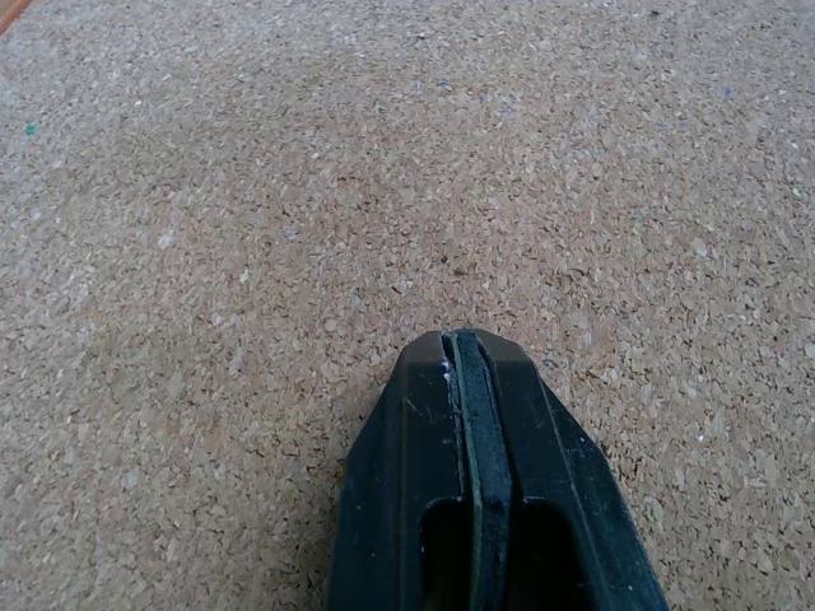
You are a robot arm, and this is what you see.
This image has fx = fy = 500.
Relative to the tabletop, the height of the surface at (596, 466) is 1.3 inches.
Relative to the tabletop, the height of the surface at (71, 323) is 0.0 inches.
